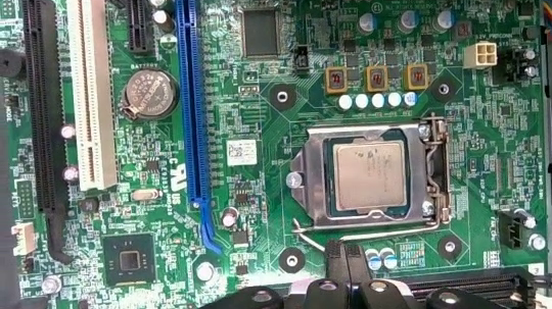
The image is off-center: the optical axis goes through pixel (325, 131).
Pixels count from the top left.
Relative to the camera, what is the 3D location of the small white sticker? Give three values in centimetres along the axes x right, y down, z forward.
[-3.7, 0.9, 18.3]
The camera defines the axes x right, y down, z forward. What's the position of the cpu relative to it in centimetres?
[2.1, 1.9, 18.4]
